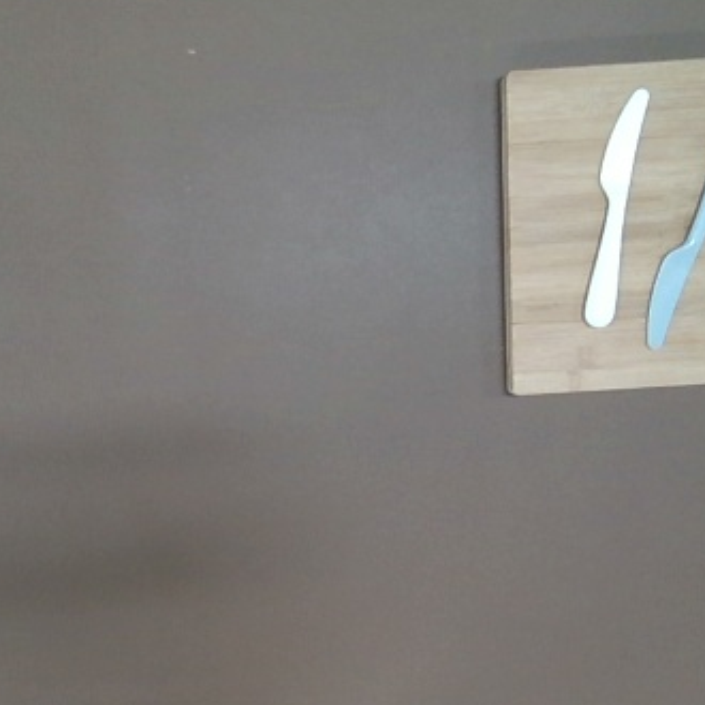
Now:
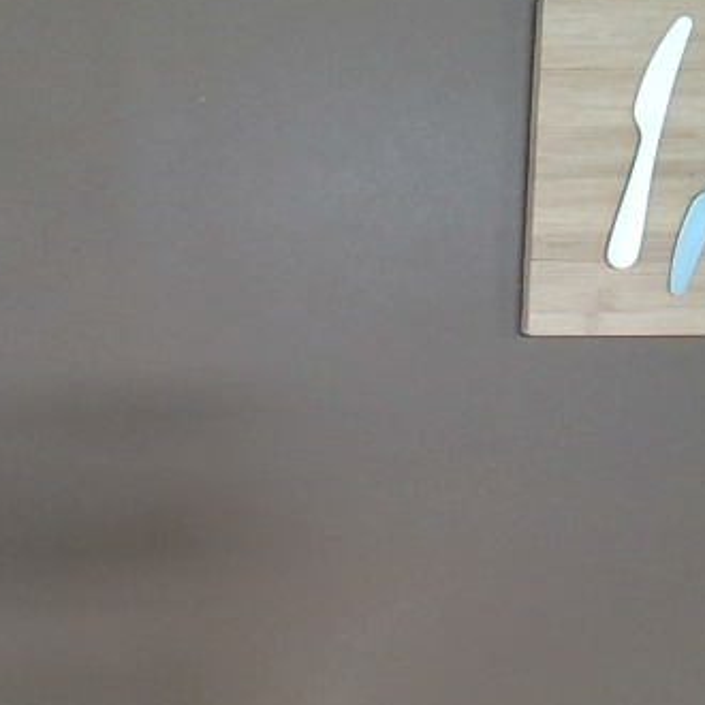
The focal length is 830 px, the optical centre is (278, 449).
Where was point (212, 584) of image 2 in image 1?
[222, 651]
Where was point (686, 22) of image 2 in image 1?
[643, 94]
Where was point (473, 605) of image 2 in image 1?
[478, 659]
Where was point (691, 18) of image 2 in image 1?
[647, 90]
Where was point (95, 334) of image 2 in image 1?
[96, 416]
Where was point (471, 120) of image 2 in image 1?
[445, 195]
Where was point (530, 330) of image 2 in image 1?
[516, 389]
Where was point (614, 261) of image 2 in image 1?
[591, 321]
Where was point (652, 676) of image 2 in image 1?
out of view
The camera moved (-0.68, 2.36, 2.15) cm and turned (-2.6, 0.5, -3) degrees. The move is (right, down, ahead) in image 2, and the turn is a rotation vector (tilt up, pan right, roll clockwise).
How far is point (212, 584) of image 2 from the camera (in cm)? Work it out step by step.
Match in image 1: (222, 651)
Lens distortion: small
Corrected for the turn = (222, 651) rotated by (2.6, -0.5, 3) degrees = (206, 608)
Parallax in y = 608 − 584 = 24 px
Pixels from centre = 608 − 449 = 159 px
Depth = (focal length × move down − pixels from centre × move ahead) / parallax = (830 × 2.36 − 159 × 2.15) / 24 = (1958.8 − 341.85) / 24 = 1616.95 / 24 = 67.4 cm
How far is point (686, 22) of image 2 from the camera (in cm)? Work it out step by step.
Match in image 1: (643, 94)
Lens distortion: small
Corrected for the turn = (643, 94) rotated by (2.6, -0.5, 3) degrees = (661, 70)
Parallax in y = 70 − 22 = 48 px
Pixels from centre = 70 − 449 = -379 px
Depth = (focal length × move down − pixels from centre × move ahead) / parallax = (830 × 2.36 − (-379) × 2.15) / 48 = (1958.8 − (-814.85)) / 48 = 2773.65 / 48 = 57.8 cm
